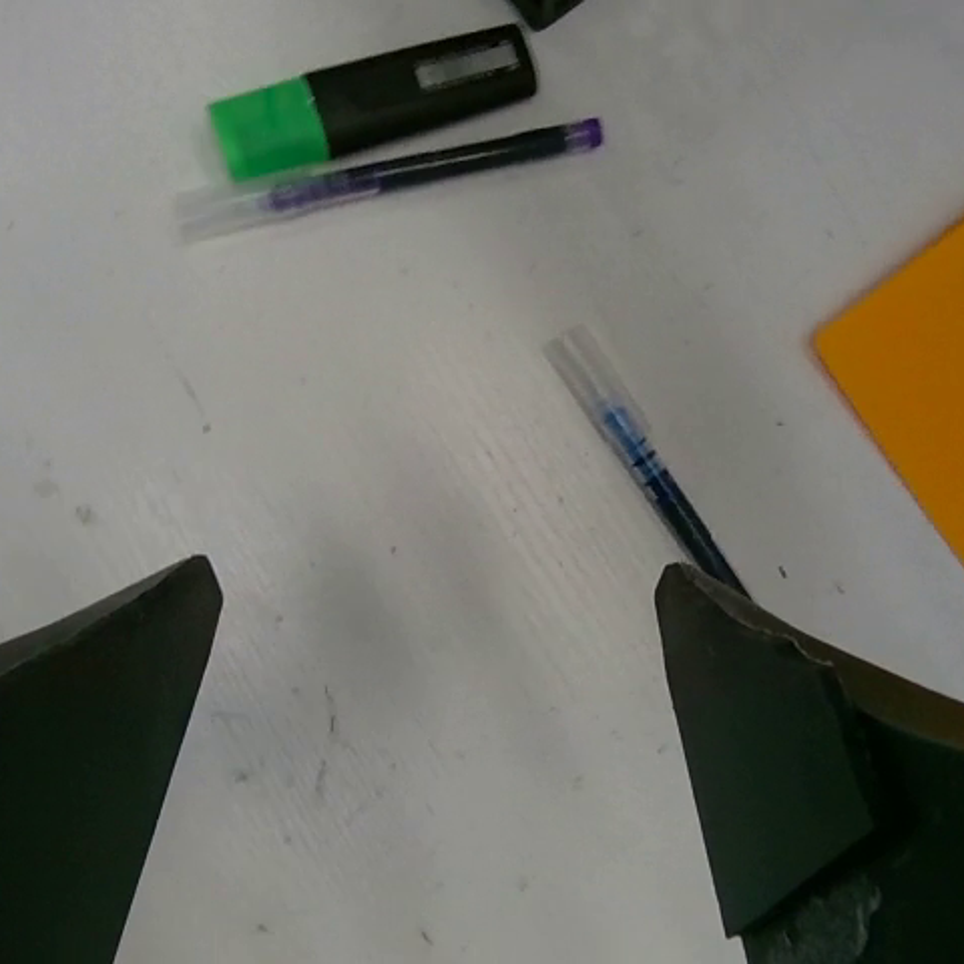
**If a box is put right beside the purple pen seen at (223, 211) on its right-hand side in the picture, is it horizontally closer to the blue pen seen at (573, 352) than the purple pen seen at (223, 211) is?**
Yes.

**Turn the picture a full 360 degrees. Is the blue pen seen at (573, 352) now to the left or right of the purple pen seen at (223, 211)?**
Right.

